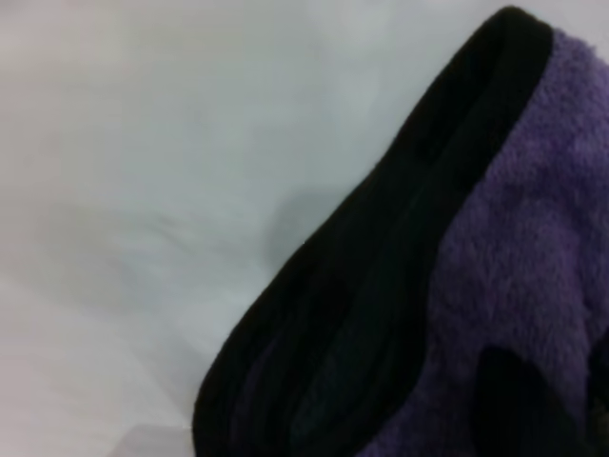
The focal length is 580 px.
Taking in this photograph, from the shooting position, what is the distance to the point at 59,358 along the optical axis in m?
0.128

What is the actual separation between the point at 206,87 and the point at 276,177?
0.084ft

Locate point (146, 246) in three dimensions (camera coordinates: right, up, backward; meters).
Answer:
(-0.034, -0.003, -0.129)

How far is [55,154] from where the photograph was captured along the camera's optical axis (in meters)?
0.130

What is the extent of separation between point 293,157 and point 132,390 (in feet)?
0.205

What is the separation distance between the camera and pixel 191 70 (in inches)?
5.14

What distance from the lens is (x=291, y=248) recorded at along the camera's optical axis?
0.424ft

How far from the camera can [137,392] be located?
12.7 centimetres

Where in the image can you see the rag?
[495,248]

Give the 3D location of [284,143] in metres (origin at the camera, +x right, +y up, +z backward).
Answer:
(-0.003, 0.020, -0.130)

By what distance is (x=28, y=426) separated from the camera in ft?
0.417

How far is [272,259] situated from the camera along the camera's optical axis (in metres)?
0.129

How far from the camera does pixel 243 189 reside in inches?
5.09
